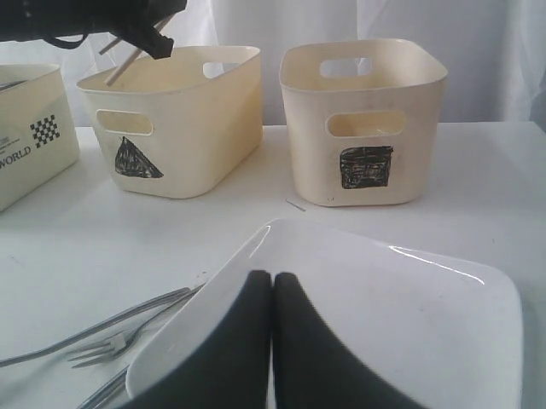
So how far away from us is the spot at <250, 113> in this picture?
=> Roughly 61.2 centimetres.
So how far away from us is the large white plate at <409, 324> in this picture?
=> Roughly 33.8 centimetres.
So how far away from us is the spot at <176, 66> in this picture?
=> Roughly 68.3 centimetres.
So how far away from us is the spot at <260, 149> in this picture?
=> Roughly 67.1 centimetres.
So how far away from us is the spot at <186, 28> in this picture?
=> Roughly 75.3 centimetres.
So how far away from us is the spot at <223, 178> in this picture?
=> Roughly 58.9 centimetres.
